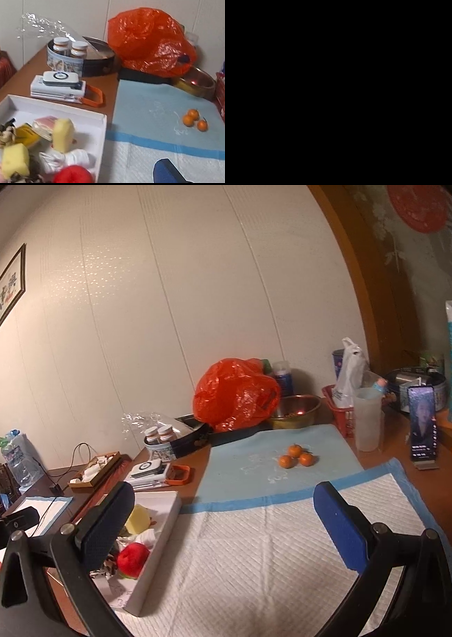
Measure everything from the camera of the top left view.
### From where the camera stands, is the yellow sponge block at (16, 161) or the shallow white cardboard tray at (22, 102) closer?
The yellow sponge block

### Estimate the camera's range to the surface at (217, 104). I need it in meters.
Roughly 0.703m

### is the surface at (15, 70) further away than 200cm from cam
No

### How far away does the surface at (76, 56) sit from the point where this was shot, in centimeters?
Roughly 64.6cm

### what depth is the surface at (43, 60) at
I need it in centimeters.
Roughly 72.1cm

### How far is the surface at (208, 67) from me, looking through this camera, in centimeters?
Roughly 91.0cm

